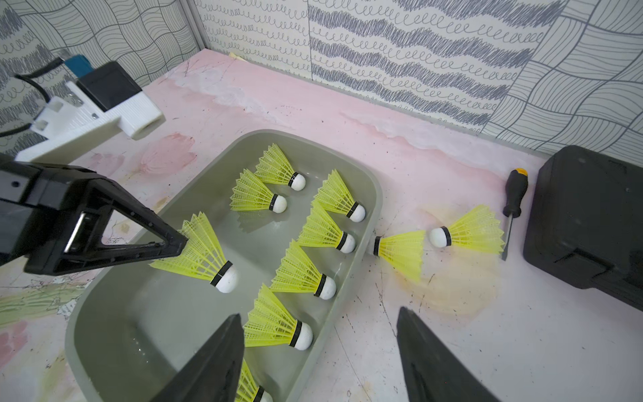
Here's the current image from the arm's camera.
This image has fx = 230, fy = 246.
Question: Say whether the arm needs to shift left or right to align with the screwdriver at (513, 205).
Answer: Right, judging by the image.

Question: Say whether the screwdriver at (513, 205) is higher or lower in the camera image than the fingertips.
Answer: In the camera image, the screwdriver at (513, 205) appears higher than the fingertips.

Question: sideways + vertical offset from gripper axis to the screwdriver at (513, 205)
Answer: You'd move 292mm right and 74mm down.

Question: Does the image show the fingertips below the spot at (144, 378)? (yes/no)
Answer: No.

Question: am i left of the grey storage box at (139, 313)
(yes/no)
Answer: No

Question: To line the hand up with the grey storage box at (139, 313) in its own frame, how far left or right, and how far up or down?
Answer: Shift 232mm left and 166mm down.

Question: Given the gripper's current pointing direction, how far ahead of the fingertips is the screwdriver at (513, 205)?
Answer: Estimated 237mm.

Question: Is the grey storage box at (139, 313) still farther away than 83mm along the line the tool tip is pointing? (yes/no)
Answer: Yes

